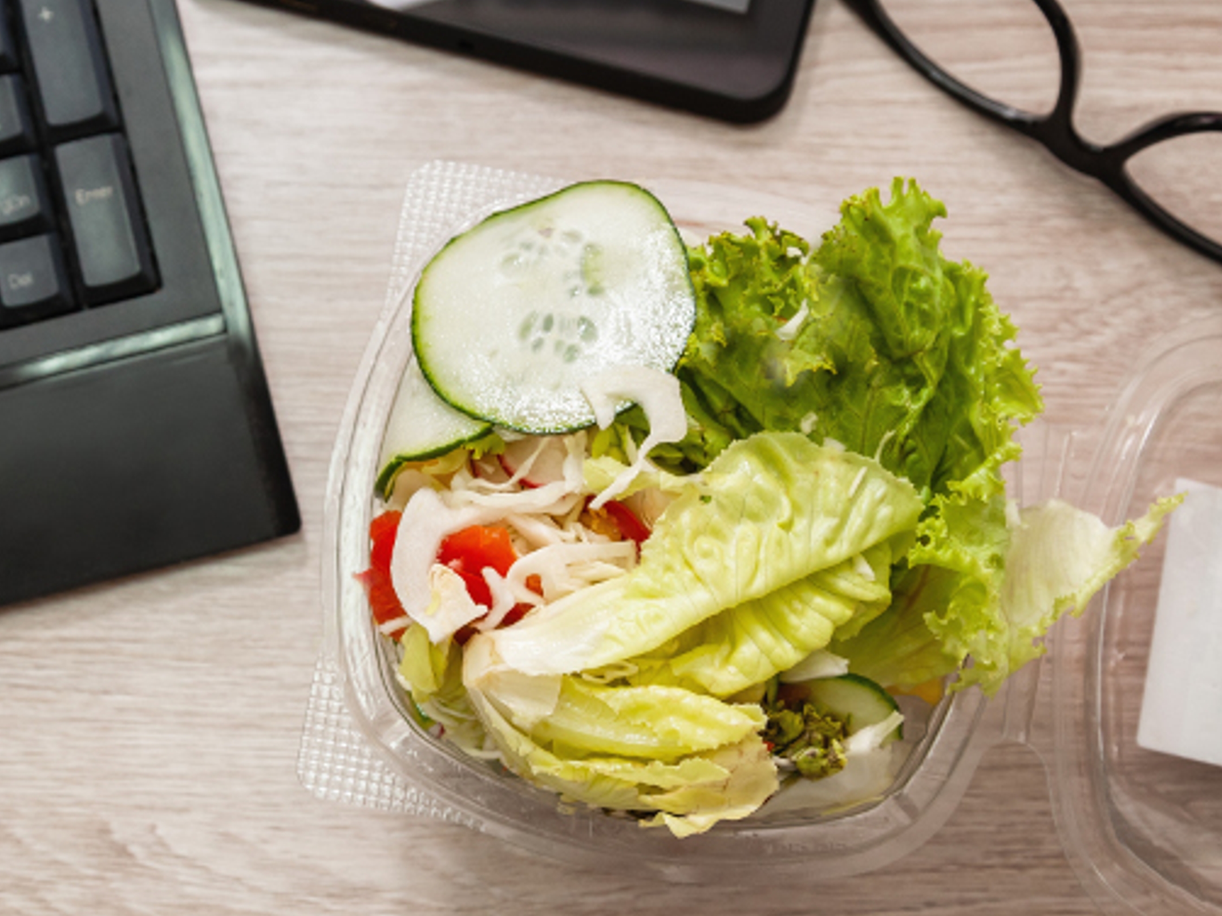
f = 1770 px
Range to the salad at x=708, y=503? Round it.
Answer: About 33 centimeters
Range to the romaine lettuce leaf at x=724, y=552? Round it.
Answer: About 33 centimeters
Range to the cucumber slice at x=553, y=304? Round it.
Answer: About 35 centimeters
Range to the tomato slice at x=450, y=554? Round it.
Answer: About 34 centimeters
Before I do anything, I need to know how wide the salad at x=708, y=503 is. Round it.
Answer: About 15 centimeters
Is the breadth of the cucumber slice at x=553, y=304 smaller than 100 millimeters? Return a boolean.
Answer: True
